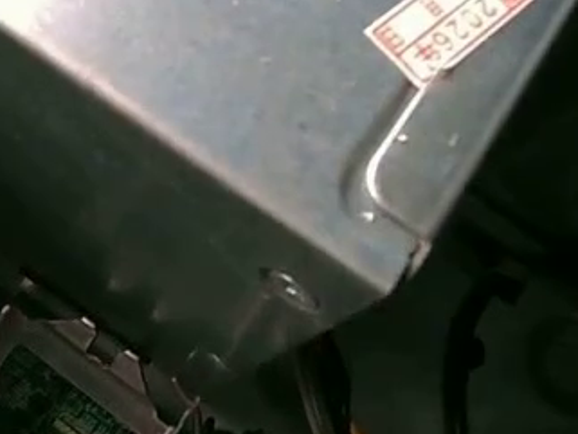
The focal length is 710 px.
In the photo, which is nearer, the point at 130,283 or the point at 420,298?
the point at 130,283

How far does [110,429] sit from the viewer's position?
0.179m

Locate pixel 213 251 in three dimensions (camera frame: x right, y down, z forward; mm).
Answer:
(-7, 3, 69)

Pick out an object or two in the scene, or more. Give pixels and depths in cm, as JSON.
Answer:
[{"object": "power supply", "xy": [218, 108], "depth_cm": 5.4}, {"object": "red-and-white sticker", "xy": [452, 13], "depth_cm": 6.0}]

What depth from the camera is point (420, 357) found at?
211mm

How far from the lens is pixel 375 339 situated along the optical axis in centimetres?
21.0

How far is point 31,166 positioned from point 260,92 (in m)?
0.043

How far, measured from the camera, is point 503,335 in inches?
8.55

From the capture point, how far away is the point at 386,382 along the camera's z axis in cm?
20.7

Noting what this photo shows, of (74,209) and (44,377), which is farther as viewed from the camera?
(44,377)

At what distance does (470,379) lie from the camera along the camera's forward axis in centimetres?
21.2

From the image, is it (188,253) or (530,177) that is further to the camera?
(530,177)

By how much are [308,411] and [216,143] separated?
13.9 centimetres

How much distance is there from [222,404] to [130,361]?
28mm

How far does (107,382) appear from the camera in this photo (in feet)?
0.599

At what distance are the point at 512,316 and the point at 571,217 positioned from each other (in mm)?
34

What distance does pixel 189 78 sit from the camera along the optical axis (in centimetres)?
5.4

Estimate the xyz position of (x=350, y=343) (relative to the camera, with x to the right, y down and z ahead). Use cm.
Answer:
(1.7, 3.6, 20.8)
